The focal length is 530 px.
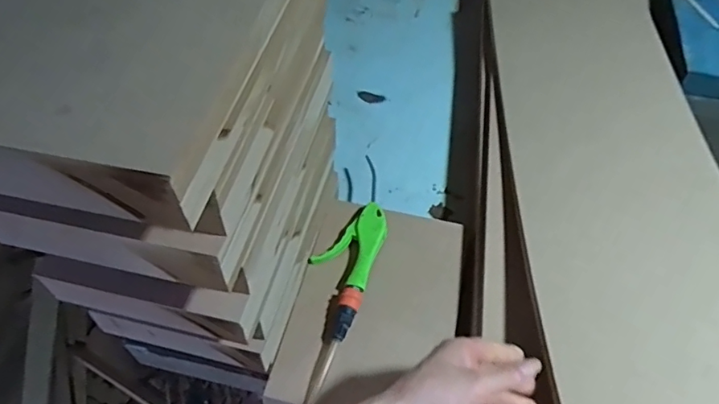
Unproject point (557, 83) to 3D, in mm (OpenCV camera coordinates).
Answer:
(317, -190, 846)

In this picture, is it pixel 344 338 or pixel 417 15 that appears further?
pixel 417 15

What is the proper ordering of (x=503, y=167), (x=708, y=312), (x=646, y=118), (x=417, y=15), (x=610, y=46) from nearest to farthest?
1. (x=708, y=312)
2. (x=503, y=167)
3. (x=646, y=118)
4. (x=610, y=46)
5. (x=417, y=15)

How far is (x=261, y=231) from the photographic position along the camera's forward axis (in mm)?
458

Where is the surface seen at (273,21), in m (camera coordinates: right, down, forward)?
(-0.063, -0.131, 0.384)

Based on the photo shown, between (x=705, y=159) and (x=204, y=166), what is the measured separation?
719 millimetres

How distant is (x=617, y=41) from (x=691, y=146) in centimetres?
23.8

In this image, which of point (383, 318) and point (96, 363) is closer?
point (383, 318)

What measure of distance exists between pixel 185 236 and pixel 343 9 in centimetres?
87.5

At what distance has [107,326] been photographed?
59.7 centimetres

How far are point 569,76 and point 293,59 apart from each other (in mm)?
566

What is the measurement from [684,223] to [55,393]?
147.3cm

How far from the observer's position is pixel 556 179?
0.75 metres

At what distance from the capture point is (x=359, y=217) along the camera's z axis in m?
0.71

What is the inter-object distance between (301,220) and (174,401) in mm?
1084

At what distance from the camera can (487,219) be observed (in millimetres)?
683

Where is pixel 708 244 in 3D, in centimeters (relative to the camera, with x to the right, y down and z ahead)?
(43.3, 5.2, 65.7)

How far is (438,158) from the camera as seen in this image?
2.830 feet

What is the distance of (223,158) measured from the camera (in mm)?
337

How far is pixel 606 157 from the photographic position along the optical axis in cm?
77.4

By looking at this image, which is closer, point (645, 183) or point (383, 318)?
point (383, 318)

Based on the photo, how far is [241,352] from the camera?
55.8 cm

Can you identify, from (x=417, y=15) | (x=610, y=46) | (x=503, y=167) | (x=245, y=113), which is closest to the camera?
(x=245, y=113)
